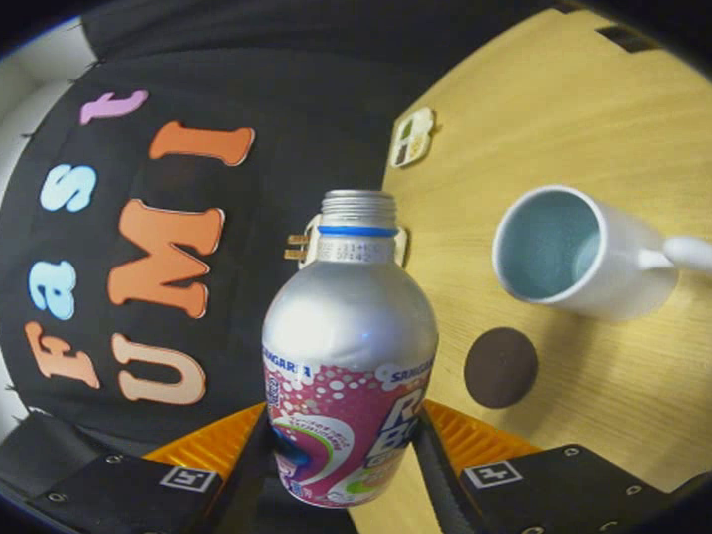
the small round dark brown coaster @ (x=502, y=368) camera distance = 27 centimetres.
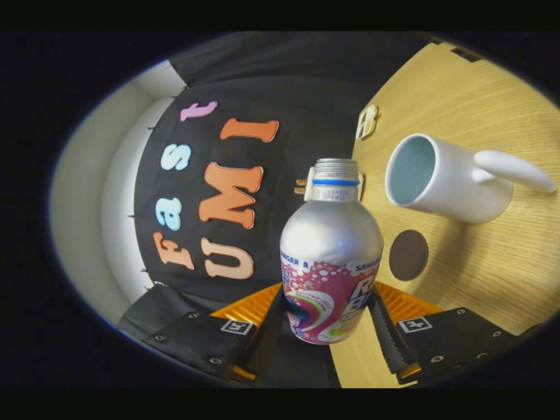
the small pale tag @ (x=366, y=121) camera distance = 44 centimetres.
